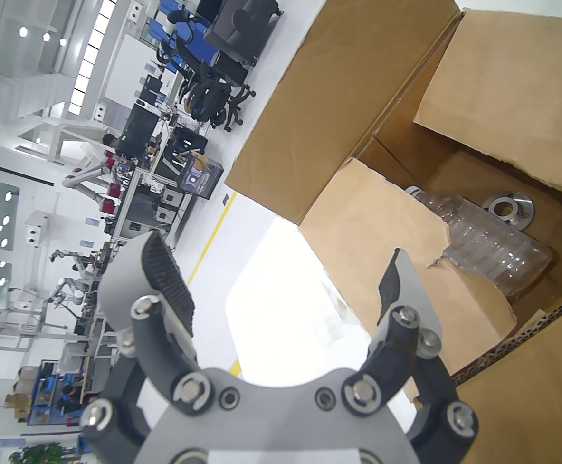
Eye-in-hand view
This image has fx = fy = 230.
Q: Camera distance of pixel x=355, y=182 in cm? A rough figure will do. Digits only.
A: 27
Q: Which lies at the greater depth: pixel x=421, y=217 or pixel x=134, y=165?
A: pixel x=134, y=165
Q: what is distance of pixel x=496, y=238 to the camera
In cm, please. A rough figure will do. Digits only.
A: 26
